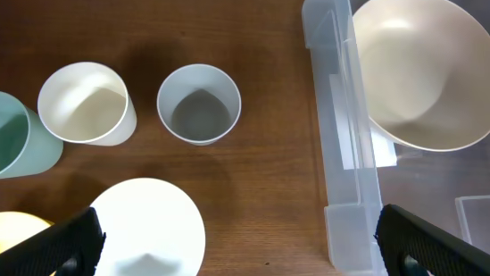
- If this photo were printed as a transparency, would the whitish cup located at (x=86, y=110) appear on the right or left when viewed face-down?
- Right
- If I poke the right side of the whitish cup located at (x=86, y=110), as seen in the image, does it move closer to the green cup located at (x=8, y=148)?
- Yes
